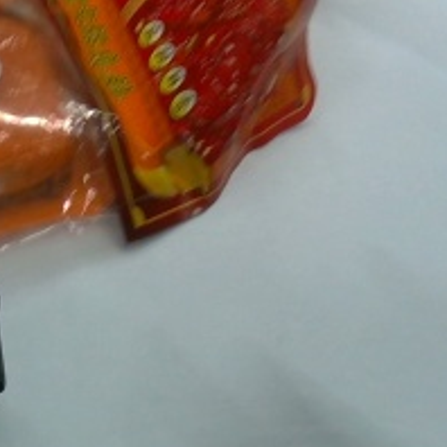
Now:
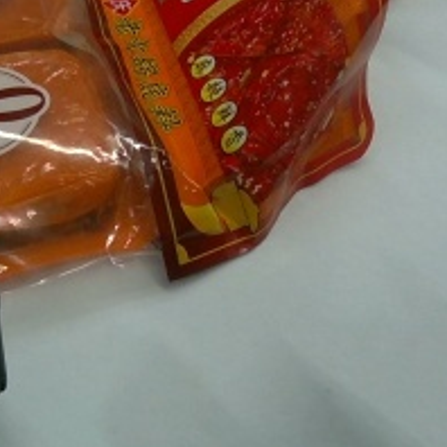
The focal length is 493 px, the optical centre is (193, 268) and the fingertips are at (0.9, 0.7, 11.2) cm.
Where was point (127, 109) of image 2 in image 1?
[79, 77]
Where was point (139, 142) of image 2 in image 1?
[92, 108]
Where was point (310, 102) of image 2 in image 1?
[254, 66]
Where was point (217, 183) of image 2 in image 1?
[169, 147]
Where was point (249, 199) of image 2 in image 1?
[200, 162]
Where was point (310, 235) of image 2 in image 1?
[260, 195]
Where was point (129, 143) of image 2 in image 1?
[82, 110]
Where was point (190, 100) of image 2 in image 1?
[140, 67]
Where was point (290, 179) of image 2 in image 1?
[238, 141]
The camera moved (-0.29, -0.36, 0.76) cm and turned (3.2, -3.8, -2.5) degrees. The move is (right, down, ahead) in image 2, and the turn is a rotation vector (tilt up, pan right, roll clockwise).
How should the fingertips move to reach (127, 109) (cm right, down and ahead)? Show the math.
Same point in image 1: (79, 77)
Lens distortion: small
Corrected for the turn = (79, 77) rotated by (-3.2, 3.8, 2.5) degrees = (122, 106)
Shift in x = 122 - 127 = -5 px, too small to triangulate
Estimated depth ~ 14.9 cm
Right of the camera = (x - centre x) * depth / focal length = (127 - 193) * 14.9 / 493 = -2.0 cm
Down from the camera = (y - centre y) * depth / focal length = (109 - 268) * 14.9 / 493 = -4.8 cm
Offset = (right, down, depth) - fingertips = (-2.0, -4.8, 14.9) - (0.9, 0.7, 11.2) = (-2.9, -5.5, 3.7) cm
Would closing now pinch that exact spot? no
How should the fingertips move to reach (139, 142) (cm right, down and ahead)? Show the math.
Same point in image 1: (92, 108)
Lens distortion: small
Corrected for the turn = (92, 108) rotated by (-3.2, 3.8, 2.5) degrees = (133, 136)
Shift in x = 133 - 139 = -6 px, too small to triangulate
Estimated depth ~ 14.3 cm
Right of the camera = (x - centre x) * depth / focal length = (139 - 193) * 14.3 / 493 = -1.6 cm
Down from the camera = (y - centre y) * depth / focal length = (142 - 268) * 14.3 / 493 = -3.7 cm
Offset = (right, down, depth) - fingertips = (-1.6, -3.7, 14.3) - (0.9, 0.7, 11.2) = (-2.5, -4.4, 3.1) cm
Would closing now pinch that exact spot? no
